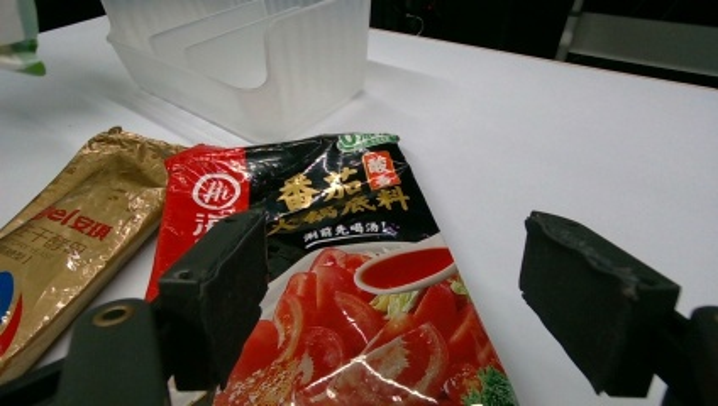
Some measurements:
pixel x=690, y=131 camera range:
27.9 cm
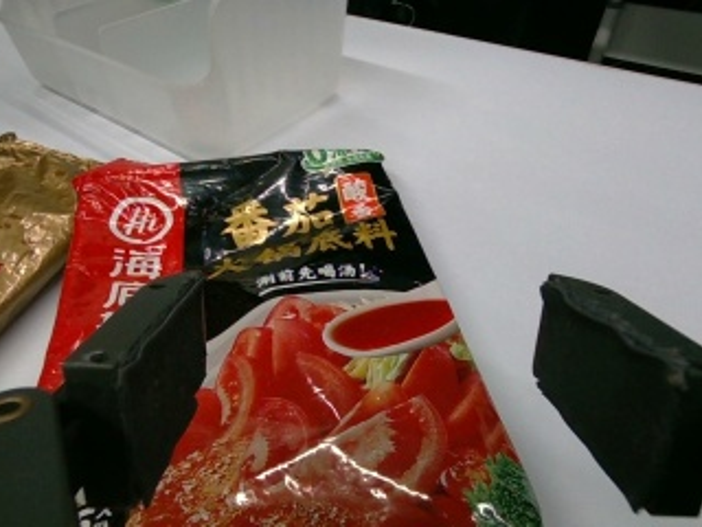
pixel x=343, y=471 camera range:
11.7 cm
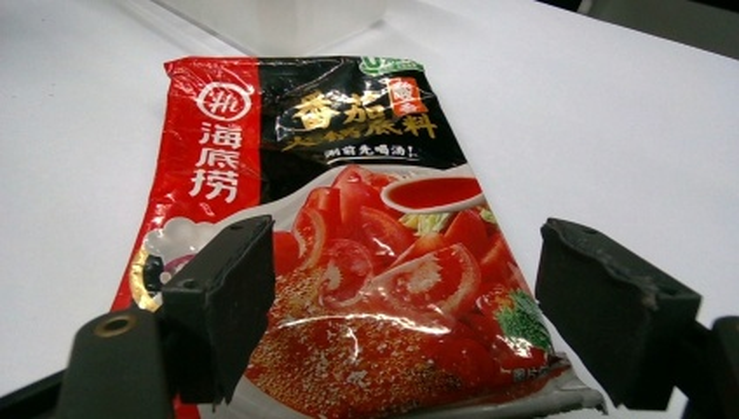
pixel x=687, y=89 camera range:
28.5 cm
